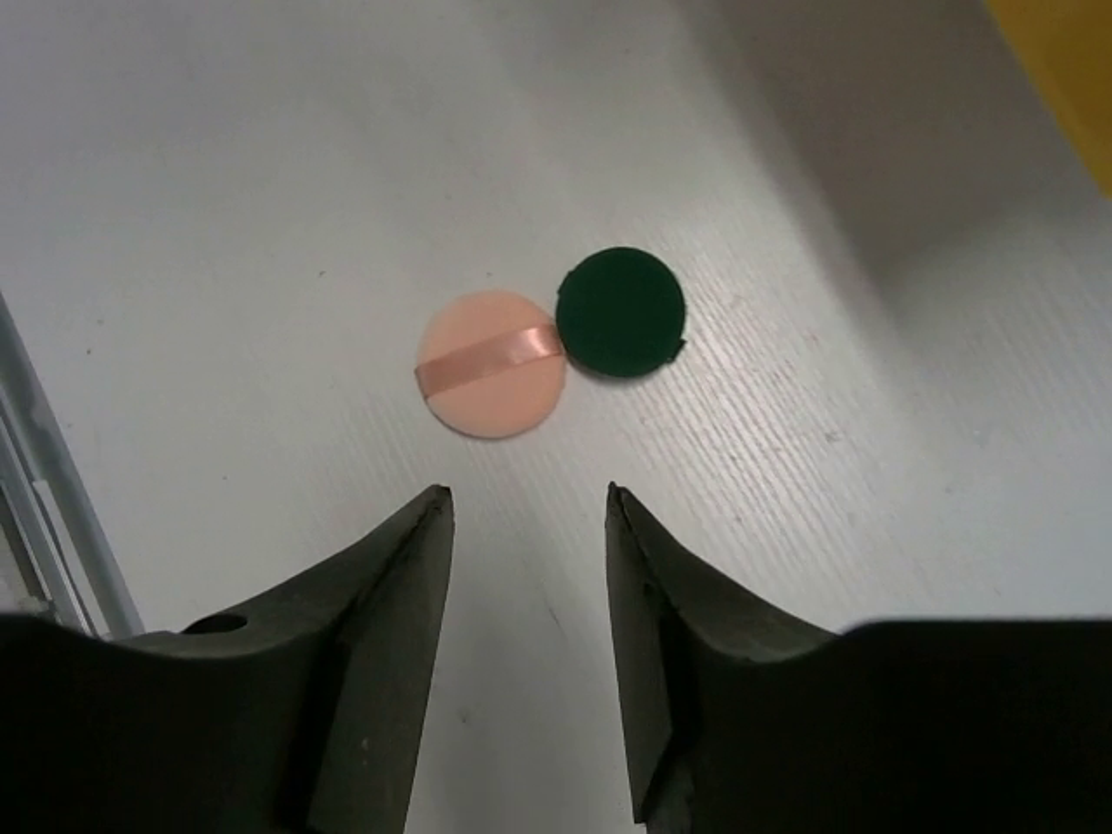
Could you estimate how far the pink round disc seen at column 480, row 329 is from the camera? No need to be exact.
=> ~27 centimeters
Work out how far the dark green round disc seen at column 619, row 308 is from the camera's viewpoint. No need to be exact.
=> ~27 centimeters
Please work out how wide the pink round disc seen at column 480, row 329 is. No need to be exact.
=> ~6 centimeters
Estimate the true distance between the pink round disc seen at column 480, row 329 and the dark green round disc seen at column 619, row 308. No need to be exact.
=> ~6 centimeters
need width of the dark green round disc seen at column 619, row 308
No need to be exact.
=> ~5 centimeters
